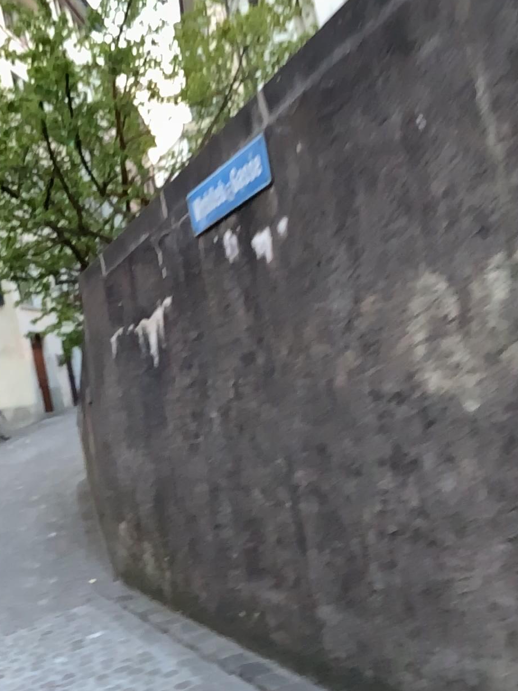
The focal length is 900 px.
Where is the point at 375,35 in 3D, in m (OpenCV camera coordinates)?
(0.37, -0.99, 2.87)

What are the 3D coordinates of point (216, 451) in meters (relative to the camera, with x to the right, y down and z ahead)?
(-0.21, 0.51, 4.32)

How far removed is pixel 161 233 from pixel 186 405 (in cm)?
91

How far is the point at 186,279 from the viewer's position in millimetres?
4547

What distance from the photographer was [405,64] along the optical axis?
108 inches

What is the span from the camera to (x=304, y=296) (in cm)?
345

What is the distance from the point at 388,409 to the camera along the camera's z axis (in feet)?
9.88

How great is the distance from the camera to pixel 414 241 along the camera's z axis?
2.80m

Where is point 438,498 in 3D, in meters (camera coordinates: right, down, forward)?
(0.55, 0.46, 2.80)

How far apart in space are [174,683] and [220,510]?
794mm

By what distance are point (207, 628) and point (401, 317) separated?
2392 millimetres

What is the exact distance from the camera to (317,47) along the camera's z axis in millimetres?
3186

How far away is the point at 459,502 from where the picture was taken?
271 centimetres

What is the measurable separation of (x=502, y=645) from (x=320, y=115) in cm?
181

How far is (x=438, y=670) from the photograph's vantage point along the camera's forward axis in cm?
288

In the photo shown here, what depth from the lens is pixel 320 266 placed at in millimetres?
3316
